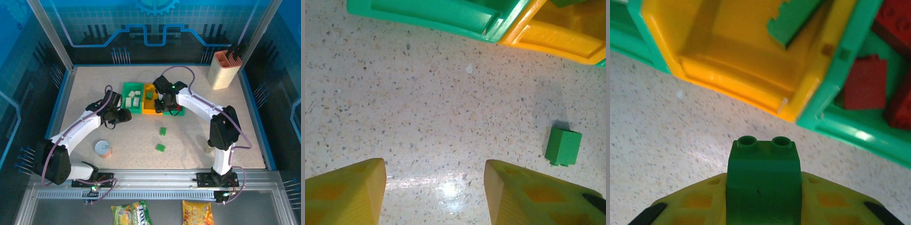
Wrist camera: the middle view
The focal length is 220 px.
How far do the arm's fingertips sit from the green bin at <421, 9>? [centimeters] Roughly is fine. Number only. 11
